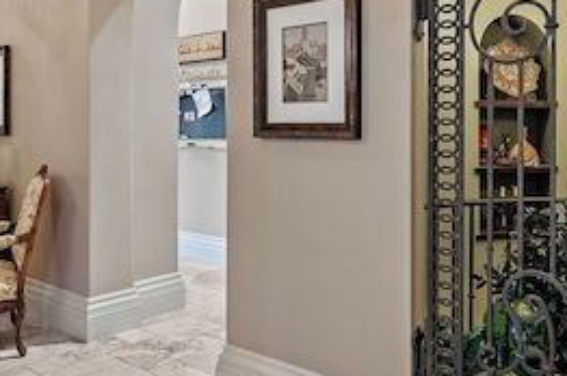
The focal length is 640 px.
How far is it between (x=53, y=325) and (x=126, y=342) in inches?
24.7

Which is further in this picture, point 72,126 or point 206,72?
point 206,72

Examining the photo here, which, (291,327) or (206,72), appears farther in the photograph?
(206,72)

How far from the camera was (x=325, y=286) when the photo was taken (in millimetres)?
2817

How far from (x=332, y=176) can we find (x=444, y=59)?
68cm

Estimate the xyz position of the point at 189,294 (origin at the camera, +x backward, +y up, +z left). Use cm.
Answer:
(-519, -83, 75)

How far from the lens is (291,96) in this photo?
2.85 meters

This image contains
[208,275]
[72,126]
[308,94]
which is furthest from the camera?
[208,275]

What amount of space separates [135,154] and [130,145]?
0.10 m

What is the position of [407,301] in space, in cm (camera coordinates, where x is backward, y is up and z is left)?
(-254, -44, -49)

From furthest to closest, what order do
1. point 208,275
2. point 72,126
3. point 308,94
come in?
point 208,275
point 72,126
point 308,94

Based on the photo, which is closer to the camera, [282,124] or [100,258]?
[282,124]

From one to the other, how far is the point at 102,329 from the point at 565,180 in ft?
11.0

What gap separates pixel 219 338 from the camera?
415 centimetres

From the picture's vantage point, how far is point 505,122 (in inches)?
182

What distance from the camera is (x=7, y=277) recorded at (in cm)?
384

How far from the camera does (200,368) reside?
364 cm

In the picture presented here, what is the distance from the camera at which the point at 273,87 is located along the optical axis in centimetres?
293

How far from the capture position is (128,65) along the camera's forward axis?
4157 millimetres

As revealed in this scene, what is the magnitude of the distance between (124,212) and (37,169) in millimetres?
743

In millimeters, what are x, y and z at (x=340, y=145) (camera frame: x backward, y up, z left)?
(-2695, 188, -245)

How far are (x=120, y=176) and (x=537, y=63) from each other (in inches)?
116

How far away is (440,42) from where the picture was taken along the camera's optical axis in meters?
2.46
